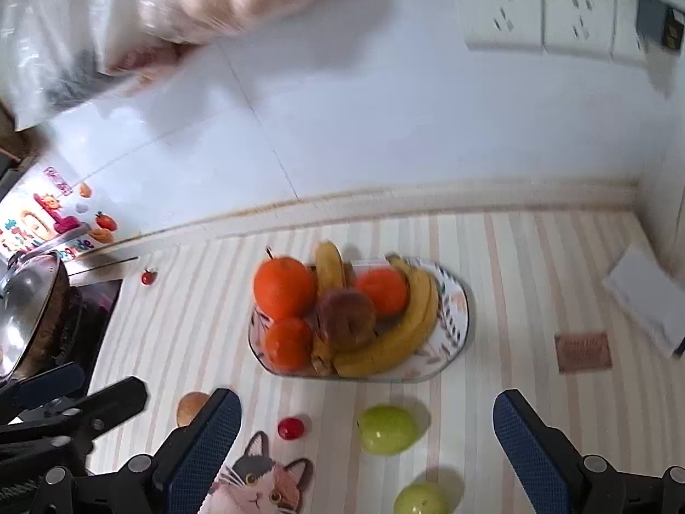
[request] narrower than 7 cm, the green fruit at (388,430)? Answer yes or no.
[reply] Yes
